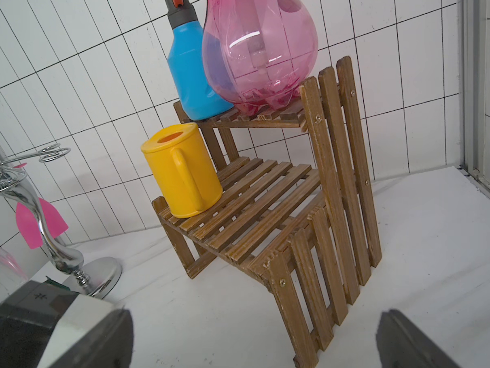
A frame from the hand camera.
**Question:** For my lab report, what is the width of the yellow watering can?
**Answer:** 3.5 in

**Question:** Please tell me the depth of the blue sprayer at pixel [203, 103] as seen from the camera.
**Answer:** 16.2 in

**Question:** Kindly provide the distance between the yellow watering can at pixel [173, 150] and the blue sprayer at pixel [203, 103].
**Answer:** 3.2 in

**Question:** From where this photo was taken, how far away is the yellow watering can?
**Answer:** 15.3 in

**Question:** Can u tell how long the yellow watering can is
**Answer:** 5.5 in

